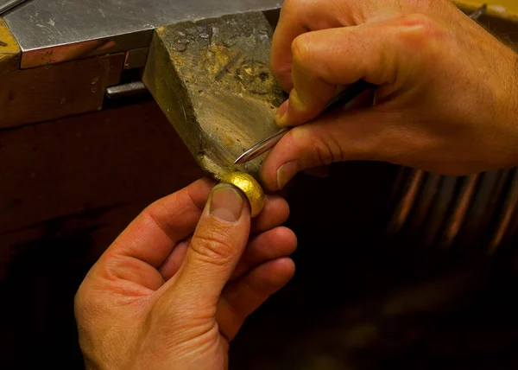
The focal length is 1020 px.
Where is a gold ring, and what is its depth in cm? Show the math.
Position in the image: (248, 189)
Opposite edges: (232, 172), (262, 207)
Size in the image = √((262 − 232)² + (207 − 172)²) = 46 px
Actual size ≈ 2.1 cm
Depth = focal length × actual size / size in the image = 1020 × 2.1 / 46 = 46.6 cm
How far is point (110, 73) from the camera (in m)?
0.510
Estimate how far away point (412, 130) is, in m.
0.469
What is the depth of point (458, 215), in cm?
62.4
